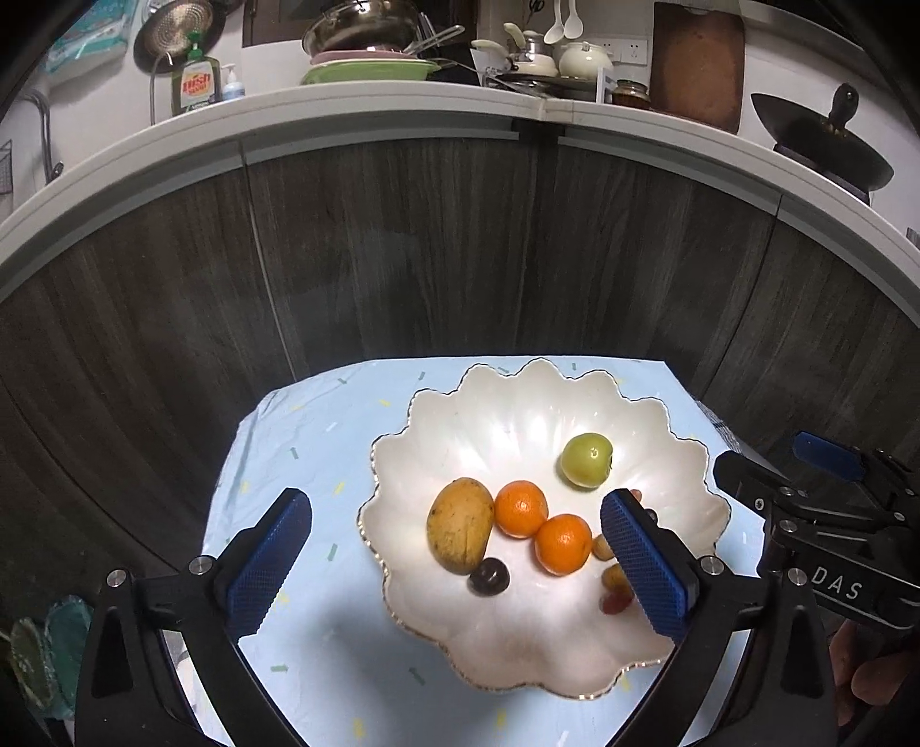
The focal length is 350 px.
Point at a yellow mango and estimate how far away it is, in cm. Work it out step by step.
Pixel: (460, 525)
Opposite edges: (428, 515), (490, 534)
Span in the image = sqrt((490 - 428)^2 + (534 - 515)^2) = 65 px
Actual span ≈ 4.8 cm
Distance = focal length * actual span / span in the image = 350 * 4.8 / 65 = 25.8 cm
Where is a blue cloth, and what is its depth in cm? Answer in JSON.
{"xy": [299, 437], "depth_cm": 33.8}
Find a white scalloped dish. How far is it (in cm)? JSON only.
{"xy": [661, 459], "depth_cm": 28.3}
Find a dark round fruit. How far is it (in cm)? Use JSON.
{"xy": [489, 577], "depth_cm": 22.0}
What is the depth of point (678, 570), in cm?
6.5
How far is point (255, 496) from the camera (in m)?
0.281
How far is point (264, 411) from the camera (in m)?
0.359
